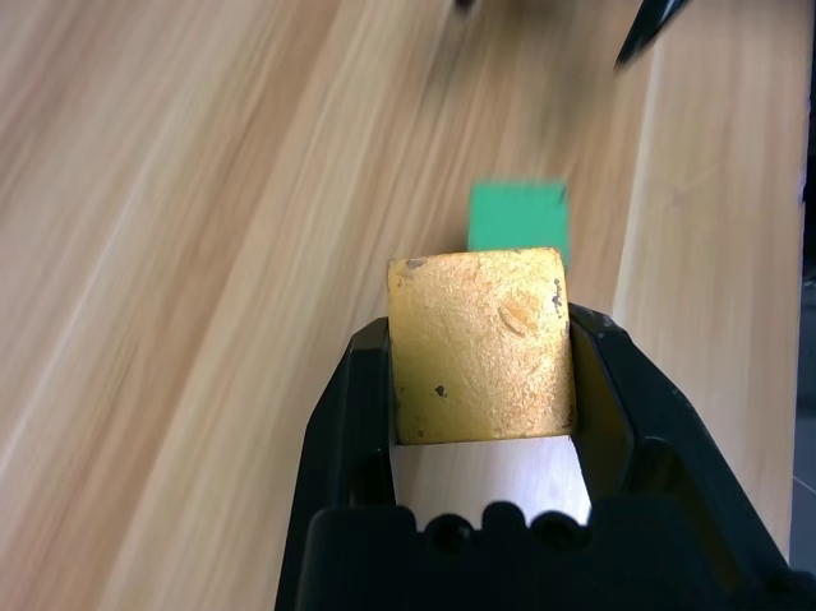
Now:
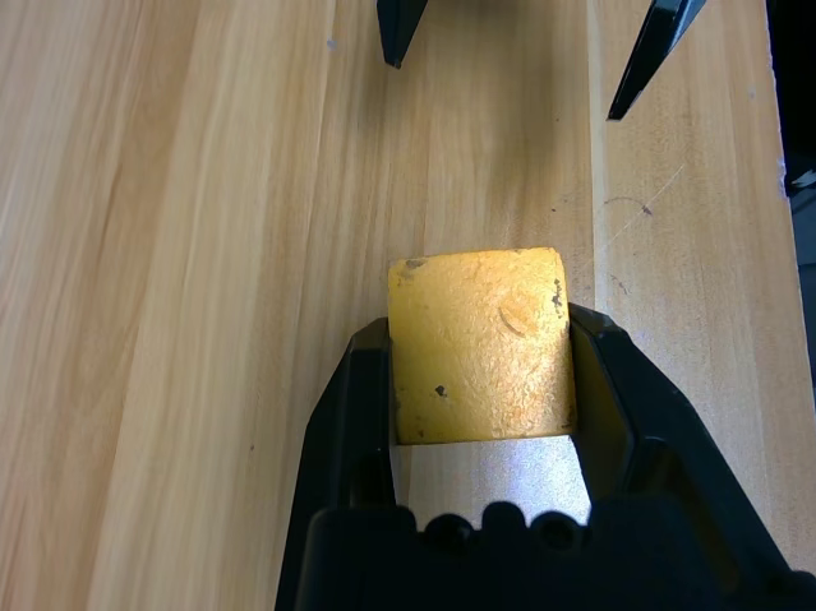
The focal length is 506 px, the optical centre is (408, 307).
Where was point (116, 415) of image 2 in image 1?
[220, 284]
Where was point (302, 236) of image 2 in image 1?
[390, 175]
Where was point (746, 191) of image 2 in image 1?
[767, 196]
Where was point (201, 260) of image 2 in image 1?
[308, 181]
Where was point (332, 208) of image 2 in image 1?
[419, 158]
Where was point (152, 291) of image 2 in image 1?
[266, 197]
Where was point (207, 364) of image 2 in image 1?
[298, 258]
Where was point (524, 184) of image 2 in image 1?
[578, 162]
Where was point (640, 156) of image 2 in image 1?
[680, 155]
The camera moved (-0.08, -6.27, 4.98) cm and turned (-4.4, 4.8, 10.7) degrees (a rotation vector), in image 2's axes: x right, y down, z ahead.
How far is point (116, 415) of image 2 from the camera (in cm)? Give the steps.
Match in image 1: (220, 284)
Lens distortion: small
With the camera's turn undone = (220, 284) rotated by (4.4, -4.8, -10.7) degrees = (165, 284)
Shift in y = 284 - 415 = -131 px
Pixels from centre = 284 - 307 = -23 px
Depth = (focal length × move down - pixels from centre × move ahead) / shift = (506 × (-6.27) - (-23) × 4.98) / (-131) = (-3172.62 - (-114.54)) / (-131) = -3058.08 / (-131) = 23.3 cm
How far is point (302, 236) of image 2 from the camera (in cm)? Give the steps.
Match in image 1: (390, 175)
Lens distortion: small
With the camera's turn undone = (390, 175) rotated by (4.4, -4.8, -10.7) degrees = (318, 141)
Shift in y = 141 - 236 = -95 px
Pixels from centre = 141 - 307 = -166 px
Depth = (focal length × move down - pixels from centre × move ahead) / shift = (506 × (-6.27) - (-166) × 4.98) / (-95) = (-3172.62 - (-826.68)) / (-95) = -2345.94 / (-95) = 24.7 cm
